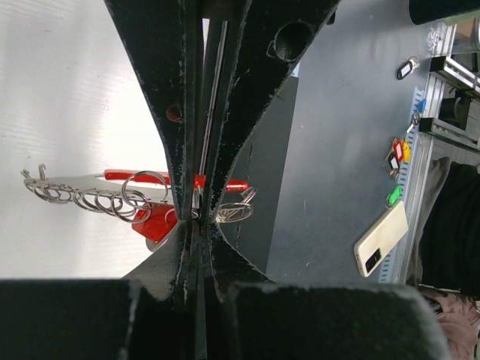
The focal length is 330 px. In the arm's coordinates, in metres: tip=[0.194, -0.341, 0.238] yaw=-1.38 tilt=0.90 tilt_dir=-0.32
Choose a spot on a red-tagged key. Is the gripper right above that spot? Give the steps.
Red-tagged key: at (156, 223)
Where the gripper would land: (91, 178)
Gap right in the picture ~ -0.011 m (as if seen from straight overhead; perspective puts the point's pixel right of the landing spot)
Gap up in the picture ~ -0.004 m
Picture right, in the arm's axes = (cos(yaw), sin(yaw)) = (cos(-1.38), sin(-1.38)) = (0.190, -0.982)
Picture up, in the arm's axes = (-sin(yaw), cos(yaw)) = (0.982, 0.190)
Move = gap right * picture right + gap up * picture up = -0.011 * (0.190, -0.982) + (-0.004) * (0.982, 0.190) = (-0.006, 0.010) m
Goal = tip + move = (0.194, -0.341) + (-0.006, 0.010) = (0.188, -0.331) m
Length of the move = sqrt((-0.006)**2 + 0.010**2) = 0.012 m
Lined up (within 0.02 m)? 0.012 < 0.02, so yes
